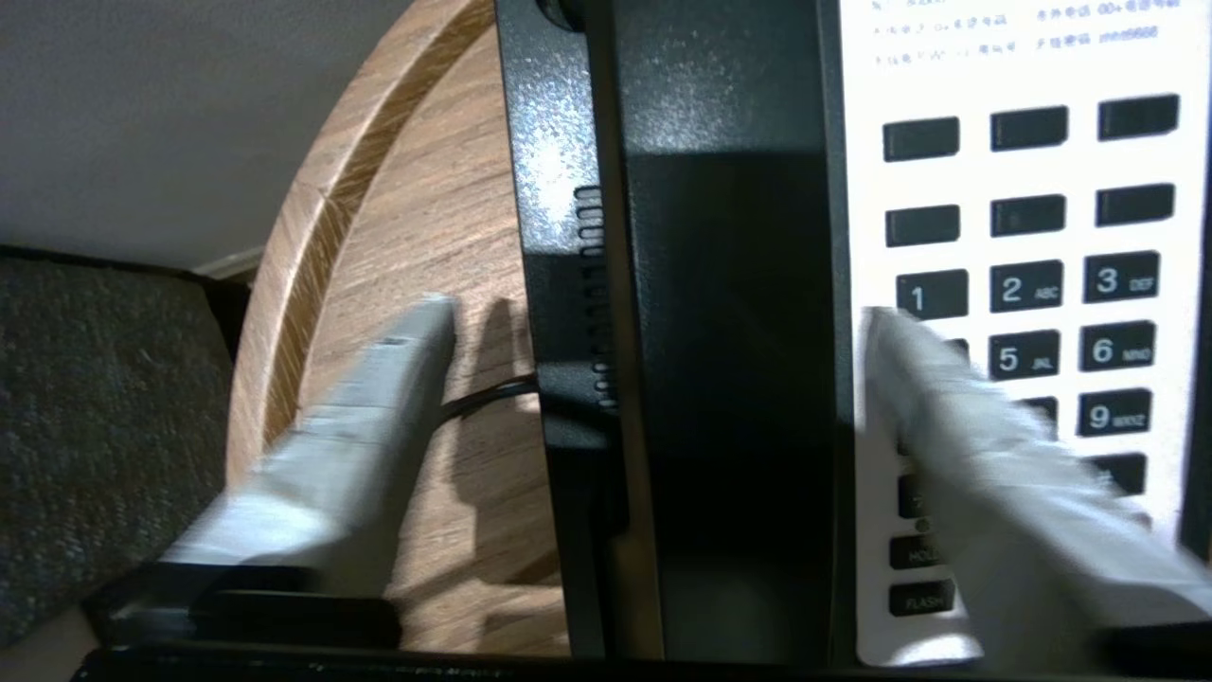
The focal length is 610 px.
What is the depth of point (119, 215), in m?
0.474
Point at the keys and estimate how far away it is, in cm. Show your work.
Pixel: (1032, 284)
Edges: (990, 290), (1061, 283)
Size in the image = sqrt((1061 - 990)^2 + (290 - 283)^2) = 71 px
Actual size: about 1.5 cm
Distance = focal length * actual size / size in the image = 610 * 1.5 / 71 = 12.9 cm
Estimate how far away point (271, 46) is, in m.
0.353
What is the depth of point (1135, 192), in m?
0.129
